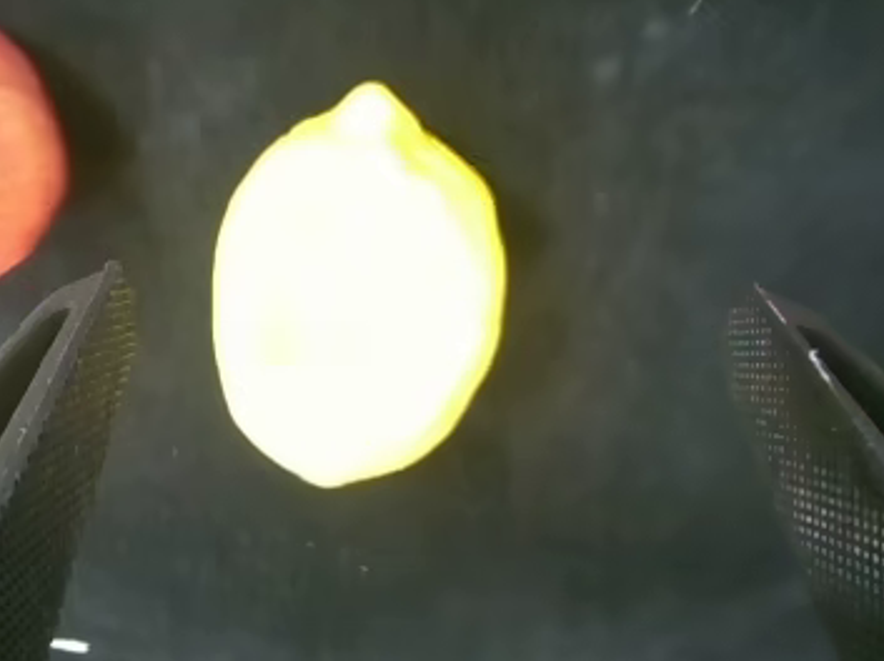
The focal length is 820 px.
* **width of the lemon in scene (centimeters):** 7.1
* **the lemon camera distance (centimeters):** 15.3
